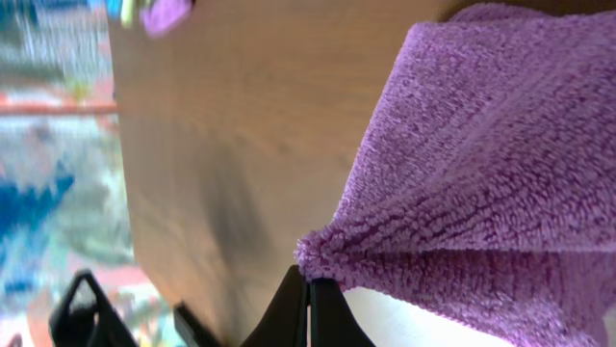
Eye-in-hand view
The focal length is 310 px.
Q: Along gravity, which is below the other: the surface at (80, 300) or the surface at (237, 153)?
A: surface at (237, 153)
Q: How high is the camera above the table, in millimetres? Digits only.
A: 213
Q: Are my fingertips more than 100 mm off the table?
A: Yes.
